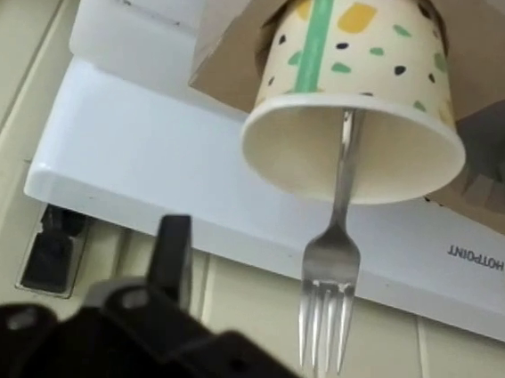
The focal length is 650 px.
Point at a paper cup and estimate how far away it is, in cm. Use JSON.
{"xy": [359, 51], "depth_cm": 24.4}
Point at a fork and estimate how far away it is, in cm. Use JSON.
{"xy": [331, 255], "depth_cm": 29.3}
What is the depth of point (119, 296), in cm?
11.7
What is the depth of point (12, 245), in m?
0.419
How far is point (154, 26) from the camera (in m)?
0.380
